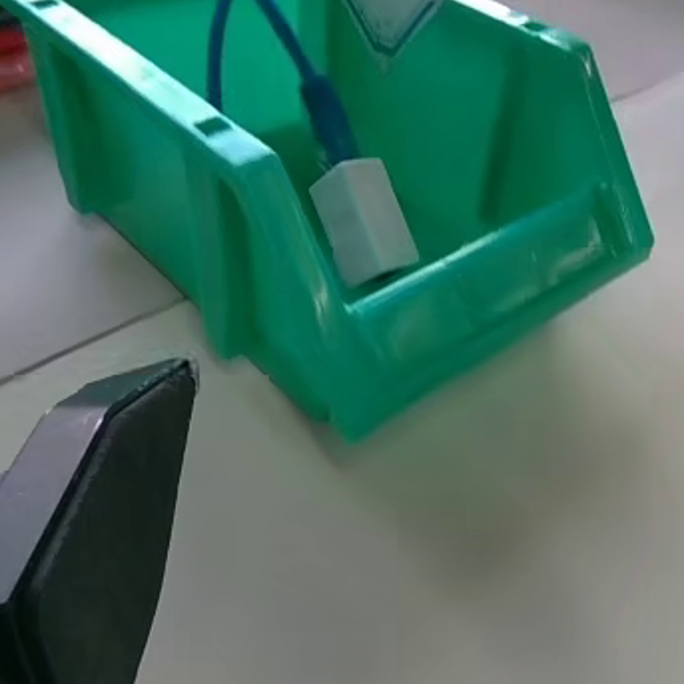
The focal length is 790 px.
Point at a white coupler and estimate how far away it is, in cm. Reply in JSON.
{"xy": [361, 218], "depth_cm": 24.7}
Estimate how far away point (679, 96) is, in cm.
38.2
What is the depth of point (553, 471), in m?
0.216
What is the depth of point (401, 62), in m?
0.267
